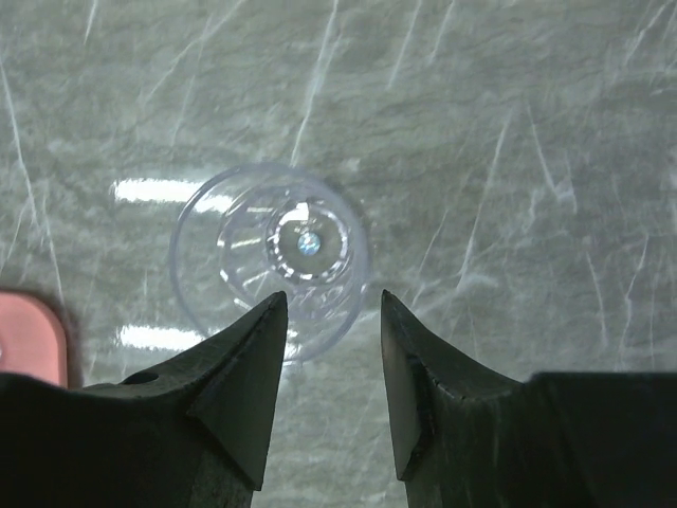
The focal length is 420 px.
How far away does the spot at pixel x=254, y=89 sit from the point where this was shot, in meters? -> Looks like 0.247 meters.
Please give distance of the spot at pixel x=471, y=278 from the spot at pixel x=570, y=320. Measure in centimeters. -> Around 6.2 centimeters, point to point.
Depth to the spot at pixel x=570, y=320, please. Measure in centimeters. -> 24.2 centimeters from the camera.
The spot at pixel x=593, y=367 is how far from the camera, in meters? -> It's 0.245 meters away.
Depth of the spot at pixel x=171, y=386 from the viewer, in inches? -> 2.7 inches from the camera.
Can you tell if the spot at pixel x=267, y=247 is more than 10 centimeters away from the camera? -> yes
